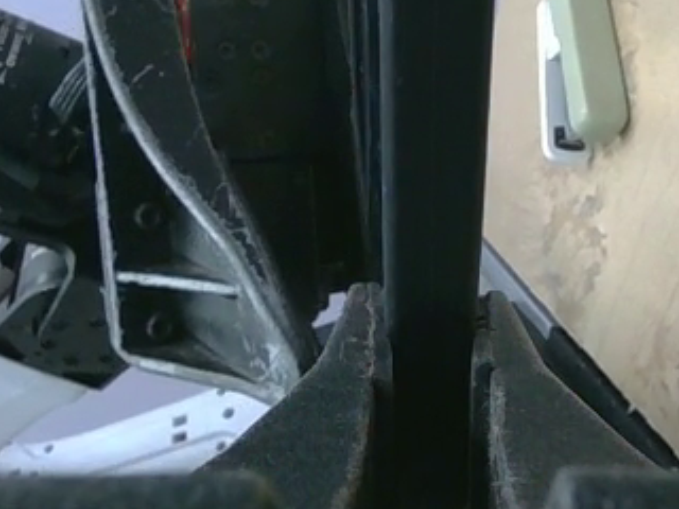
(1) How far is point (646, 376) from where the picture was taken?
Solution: Approximately 443 millimetres.
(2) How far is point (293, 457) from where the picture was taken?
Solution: Approximately 83 millimetres.
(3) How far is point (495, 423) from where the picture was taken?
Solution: Approximately 90 millimetres.
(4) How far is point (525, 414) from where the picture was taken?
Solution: Approximately 92 millimetres.
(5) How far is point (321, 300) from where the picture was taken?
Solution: Approximately 271 millimetres.
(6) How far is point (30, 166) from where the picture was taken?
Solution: Approximately 318 millimetres.
